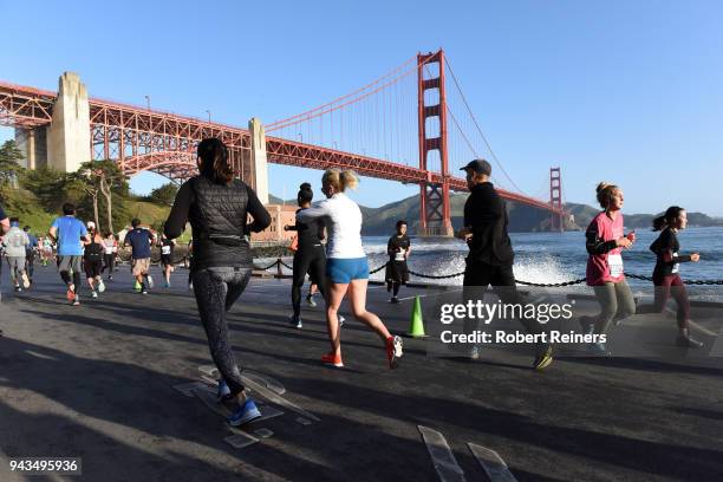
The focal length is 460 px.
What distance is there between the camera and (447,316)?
16.6ft

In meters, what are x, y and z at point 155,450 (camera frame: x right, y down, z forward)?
(-1.12, 1.14, 2.50)

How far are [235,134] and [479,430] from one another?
229 feet

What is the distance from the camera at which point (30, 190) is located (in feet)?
159

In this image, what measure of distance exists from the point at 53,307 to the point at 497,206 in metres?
7.64

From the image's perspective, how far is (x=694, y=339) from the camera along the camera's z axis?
5.00m

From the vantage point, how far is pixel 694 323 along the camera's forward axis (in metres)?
5.43

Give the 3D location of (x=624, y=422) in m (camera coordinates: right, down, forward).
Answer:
(1.65, 1.14, 2.87)

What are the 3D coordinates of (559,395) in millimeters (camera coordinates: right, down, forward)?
(1461, 1138, 3381)

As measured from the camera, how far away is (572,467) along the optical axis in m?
2.31

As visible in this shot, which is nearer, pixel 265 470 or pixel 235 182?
pixel 265 470

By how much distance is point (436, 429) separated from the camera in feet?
9.09

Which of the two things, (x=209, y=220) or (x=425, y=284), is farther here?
(x=425, y=284)

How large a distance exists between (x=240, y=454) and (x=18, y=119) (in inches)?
2442

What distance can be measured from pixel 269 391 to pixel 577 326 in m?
3.54

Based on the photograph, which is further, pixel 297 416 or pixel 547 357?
pixel 547 357

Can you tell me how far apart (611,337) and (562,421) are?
2673 mm

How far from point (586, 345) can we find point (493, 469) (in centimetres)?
284

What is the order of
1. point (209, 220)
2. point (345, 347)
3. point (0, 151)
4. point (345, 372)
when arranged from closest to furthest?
1. point (209, 220)
2. point (345, 372)
3. point (345, 347)
4. point (0, 151)

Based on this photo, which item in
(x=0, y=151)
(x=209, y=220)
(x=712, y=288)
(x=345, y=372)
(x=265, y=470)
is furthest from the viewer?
(x=0, y=151)

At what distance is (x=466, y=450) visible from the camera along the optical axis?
249 centimetres

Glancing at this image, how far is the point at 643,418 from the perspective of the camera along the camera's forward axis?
2.93 metres

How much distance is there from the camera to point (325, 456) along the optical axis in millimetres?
2414
